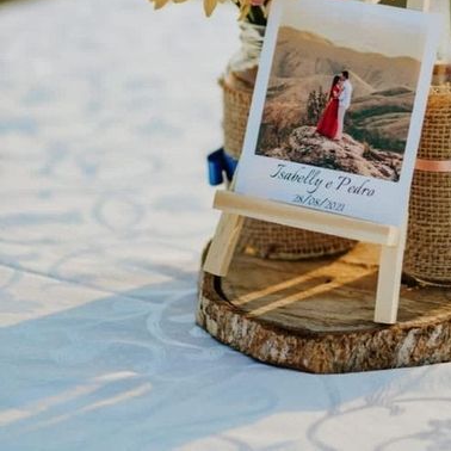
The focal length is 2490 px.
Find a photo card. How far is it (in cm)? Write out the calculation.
Position in the image: (339, 106)
Opposite edges: (317, 209), (363, 4)
Apparent span = √((363 - 317)² + (209 - 4)²) = 210 px
Real span ≈ 10.7 cm
Depth = focal length × real span / apparent span = 2490 × 10.7 / 210 = 126.9 cm
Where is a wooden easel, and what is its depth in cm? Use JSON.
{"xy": [315, 216], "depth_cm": 125.0}
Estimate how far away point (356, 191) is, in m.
1.252
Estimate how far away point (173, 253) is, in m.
1.428
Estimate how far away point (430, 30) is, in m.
1.254
